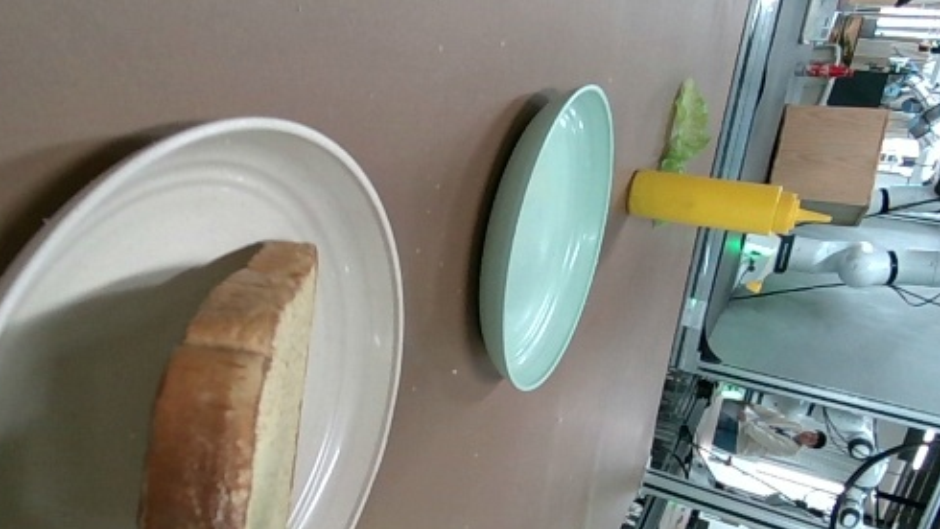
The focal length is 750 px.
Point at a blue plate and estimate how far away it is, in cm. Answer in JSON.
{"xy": [551, 204], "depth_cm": 52.4}
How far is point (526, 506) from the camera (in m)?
0.71
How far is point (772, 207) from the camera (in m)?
0.70
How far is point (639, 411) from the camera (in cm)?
125.7
